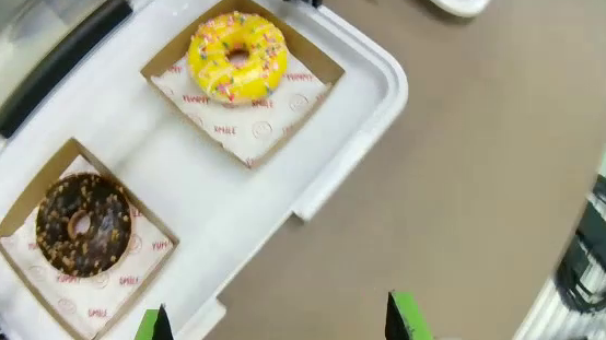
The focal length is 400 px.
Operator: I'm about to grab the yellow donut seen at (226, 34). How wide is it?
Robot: Best guess: 9.0 cm.
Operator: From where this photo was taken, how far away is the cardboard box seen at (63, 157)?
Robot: About 33.2 cm.
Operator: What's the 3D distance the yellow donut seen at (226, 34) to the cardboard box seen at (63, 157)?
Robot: ~19.0 cm
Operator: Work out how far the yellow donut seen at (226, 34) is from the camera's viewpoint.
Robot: Roughly 34.7 cm.
